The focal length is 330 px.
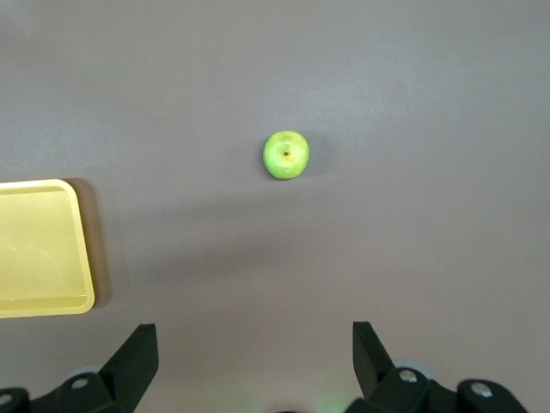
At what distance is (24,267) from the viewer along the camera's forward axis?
65.3 centimetres

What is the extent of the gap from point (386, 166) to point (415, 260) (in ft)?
0.61

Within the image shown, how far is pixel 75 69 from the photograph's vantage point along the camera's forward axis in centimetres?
58.8

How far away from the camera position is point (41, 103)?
0.60 metres

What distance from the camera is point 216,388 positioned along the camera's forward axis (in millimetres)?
692

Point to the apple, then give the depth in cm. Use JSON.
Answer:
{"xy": [284, 155], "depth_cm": 53.3}

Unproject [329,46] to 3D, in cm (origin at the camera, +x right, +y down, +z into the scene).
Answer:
(8.9, -27.5, 56.2)

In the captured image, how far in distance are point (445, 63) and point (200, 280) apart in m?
0.59

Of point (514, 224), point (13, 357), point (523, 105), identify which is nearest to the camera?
point (523, 105)

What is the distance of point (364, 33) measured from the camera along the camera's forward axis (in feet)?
1.82

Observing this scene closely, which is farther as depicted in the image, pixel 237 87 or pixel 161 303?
pixel 161 303

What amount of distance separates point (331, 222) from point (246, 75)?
0.993 feet

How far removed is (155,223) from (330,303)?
0.37m

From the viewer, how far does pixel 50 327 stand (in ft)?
2.24

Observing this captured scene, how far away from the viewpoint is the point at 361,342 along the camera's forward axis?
0.13 metres

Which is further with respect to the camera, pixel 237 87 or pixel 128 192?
pixel 128 192

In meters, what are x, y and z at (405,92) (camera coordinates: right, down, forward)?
(0.221, -0.199, 0.570)

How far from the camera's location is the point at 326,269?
63.4 centimetres
